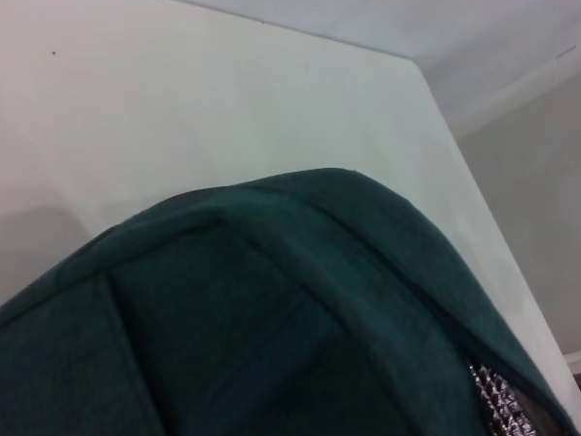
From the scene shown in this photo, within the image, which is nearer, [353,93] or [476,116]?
[353,93]

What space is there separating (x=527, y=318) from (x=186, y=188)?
0.555 meters

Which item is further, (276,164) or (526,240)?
(526,240)

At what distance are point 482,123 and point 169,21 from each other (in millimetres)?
1181

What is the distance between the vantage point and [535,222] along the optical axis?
1.557 metres

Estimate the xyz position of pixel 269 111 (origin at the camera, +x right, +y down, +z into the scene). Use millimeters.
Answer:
(-19, -97, 543)

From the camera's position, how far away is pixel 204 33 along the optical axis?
51.5cm

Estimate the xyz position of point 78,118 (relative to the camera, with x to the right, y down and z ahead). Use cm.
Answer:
(-13.3, -6.3, 37.6)

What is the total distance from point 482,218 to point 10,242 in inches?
25.55

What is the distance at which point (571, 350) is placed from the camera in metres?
1.684

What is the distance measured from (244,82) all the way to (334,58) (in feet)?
0.630

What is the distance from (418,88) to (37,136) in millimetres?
611

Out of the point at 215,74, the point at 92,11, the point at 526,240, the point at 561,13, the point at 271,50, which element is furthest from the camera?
the point at 526,240

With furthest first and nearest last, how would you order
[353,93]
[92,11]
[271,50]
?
[353,93] → [271,50] → [92,11]

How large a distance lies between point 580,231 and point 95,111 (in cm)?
141.4

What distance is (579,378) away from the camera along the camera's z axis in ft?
3.378

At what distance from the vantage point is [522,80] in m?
1.262

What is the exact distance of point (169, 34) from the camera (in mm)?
479

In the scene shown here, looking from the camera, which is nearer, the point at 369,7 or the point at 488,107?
the point at 369,7

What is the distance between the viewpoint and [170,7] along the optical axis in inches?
19.45

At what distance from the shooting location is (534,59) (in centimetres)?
114.8

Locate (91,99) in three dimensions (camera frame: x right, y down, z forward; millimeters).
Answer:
(-130, -78, 391)

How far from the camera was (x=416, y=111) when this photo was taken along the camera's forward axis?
2.644ft
